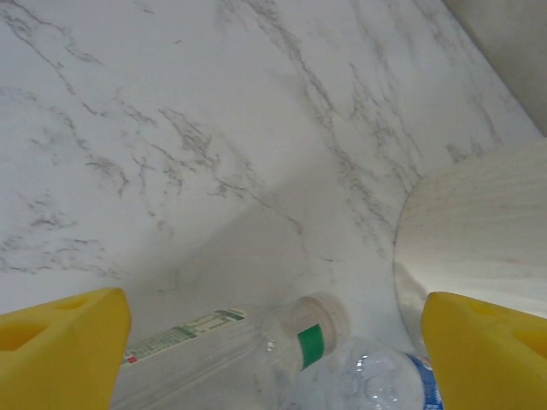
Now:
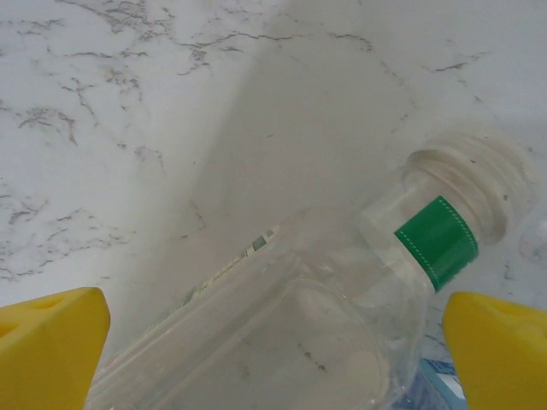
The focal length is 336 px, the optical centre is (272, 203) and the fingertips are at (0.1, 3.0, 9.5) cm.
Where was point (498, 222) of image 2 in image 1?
[332, 345]
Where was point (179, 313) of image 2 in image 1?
[189, 342]
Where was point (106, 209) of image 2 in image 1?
[116, 249]
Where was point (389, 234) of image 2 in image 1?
[295, 334]
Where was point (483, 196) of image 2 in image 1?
[332, 330]
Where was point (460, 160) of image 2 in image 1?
[327, 310]
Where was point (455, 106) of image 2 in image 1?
[323, 279]
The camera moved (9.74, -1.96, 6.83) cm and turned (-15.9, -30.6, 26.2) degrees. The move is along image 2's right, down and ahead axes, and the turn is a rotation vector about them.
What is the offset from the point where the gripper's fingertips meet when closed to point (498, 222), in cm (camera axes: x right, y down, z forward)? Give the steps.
Match in image 1: (332, 345)
Lens distortion: small
With the camera's turn undone = (332, 345) rotated by (15.9, 30.6, -26.2) degrees = (599, 175)
Shift in x = 599 - 498 = 101 px
Pixels from centre = 599 - 272 = 327 px
Depth = (focal length × move right - pixels from centre × move ahead) / shift = (336 × 9.74 - 327 × 6.83) / 101 = (3272.64 - 2233.41) / 101 = 1039.23 / 101 = 10.3 cm
Right of the camera = (x - centre x) × depth / focal length = (498 - 272) × 10.3 / 336 = 6.9 cm
Down from the camera = (y - centre y) × depth / focal length = (222 - 203) × 10.3 / 336 = 0.6 cm
From the fingertips = (right, down, depth) - fingertips = (6.9, 0.6, 10.3) - (0.1, 3.0, 9.5) = (6.8, -2.4, 0.8) cm
Is that point where the fingertips would close? no
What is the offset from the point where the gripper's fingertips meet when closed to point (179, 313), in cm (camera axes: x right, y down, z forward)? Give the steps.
Match in image 1: (189, 342)
Lens distortion: small
With the camera's turn undone = (189, 342) rotated by (15.9, 30.6, -26.2) degrees = (416, 227)
Shift in x = 416 - 179 = 237 px
Pixels from centre = 416 - 272 = 144 px
Depth = (focal length × move right - pixels from centre × move ahead) / shift = (336 × 9.74 - 144 × 6.83) / 237 = (3272.64 - 983.52) / 237 = 2289.12 / 237 = 9.7 cm
Right of the camera = (x - centre x) × depth / focal length = (179 - 272) × 9.7 / 336 = -2.7 cm
Down from the camera = (y - centre y) × depth / focal length = (313 - 203) × 9.7 / 336 = 3.2 cm
From the fingertips = (right, down, depth) - fingertips = (-2.7, 3.2, 9.7) - (0.1, 3.0, 9.5) = (-2.8, 0.2, 0.2) cm
Is that point where the fingertips would close? maybe
